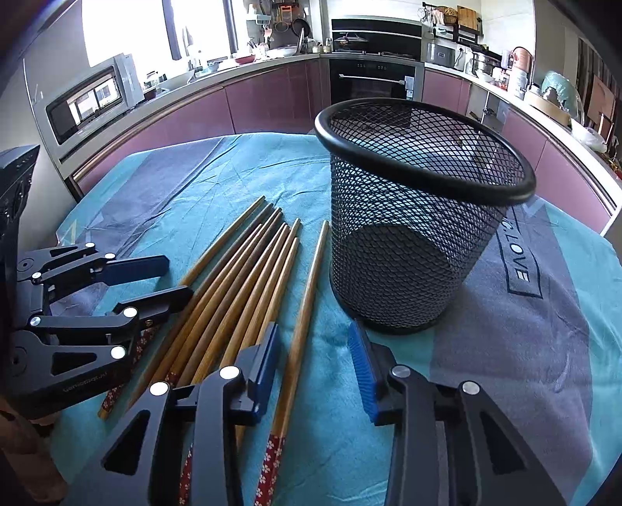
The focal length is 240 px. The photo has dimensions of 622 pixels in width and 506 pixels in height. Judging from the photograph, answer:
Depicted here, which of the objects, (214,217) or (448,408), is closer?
(448,408)

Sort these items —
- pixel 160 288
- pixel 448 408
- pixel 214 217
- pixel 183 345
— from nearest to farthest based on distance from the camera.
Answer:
pixel 448 408 → pixel 183 345 → pixel 160 288 → pixel 214 217

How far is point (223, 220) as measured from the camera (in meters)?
0.187

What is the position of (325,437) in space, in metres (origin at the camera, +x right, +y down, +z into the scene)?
(0.006, 0.079, 0.092)

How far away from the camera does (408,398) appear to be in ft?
0.211

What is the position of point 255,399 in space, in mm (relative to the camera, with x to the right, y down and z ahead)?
(-19, 43, 69)

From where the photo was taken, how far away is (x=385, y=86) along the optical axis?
5.034 feet

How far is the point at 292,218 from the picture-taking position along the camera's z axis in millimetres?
181

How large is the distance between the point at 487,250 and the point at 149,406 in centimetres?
21.8

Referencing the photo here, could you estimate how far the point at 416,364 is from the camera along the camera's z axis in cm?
11.0

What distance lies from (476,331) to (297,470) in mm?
124

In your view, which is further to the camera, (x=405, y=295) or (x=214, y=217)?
(x=214, y=217)

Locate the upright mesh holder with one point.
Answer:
(412, 234)

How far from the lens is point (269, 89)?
106.6 cm

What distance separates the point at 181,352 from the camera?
4.54 inches

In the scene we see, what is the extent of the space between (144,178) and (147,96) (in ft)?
2.750

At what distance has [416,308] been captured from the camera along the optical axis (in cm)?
10.2

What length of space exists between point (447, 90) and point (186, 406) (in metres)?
2.294
